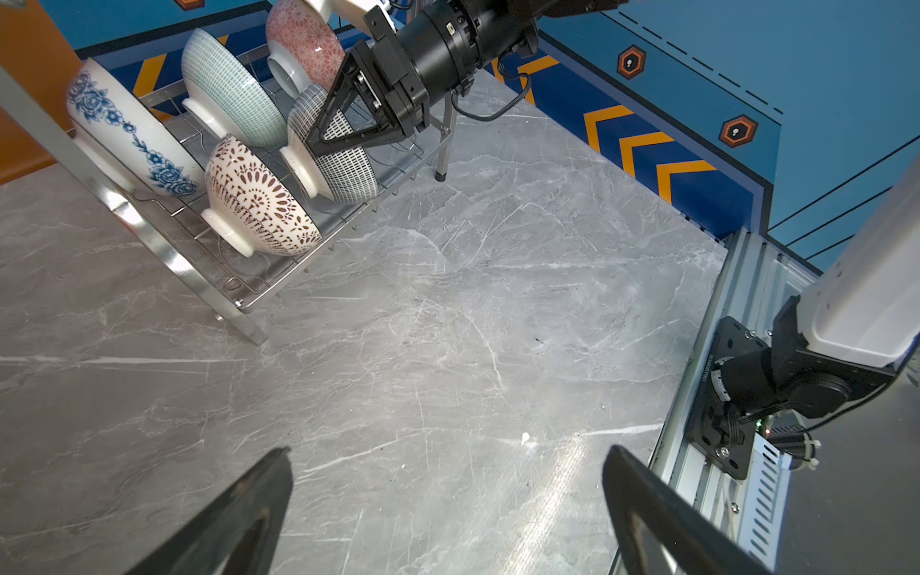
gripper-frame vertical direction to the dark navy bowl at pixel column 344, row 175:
up
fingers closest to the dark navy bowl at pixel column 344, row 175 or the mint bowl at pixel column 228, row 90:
dark navy bowl
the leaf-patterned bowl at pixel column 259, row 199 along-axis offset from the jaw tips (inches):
7.7
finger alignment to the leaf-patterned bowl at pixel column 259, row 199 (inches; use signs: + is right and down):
[-6.0, -1.1]
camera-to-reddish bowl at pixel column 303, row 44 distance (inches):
13.2
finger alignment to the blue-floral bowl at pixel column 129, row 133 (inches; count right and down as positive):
[-9.9, -2.8]
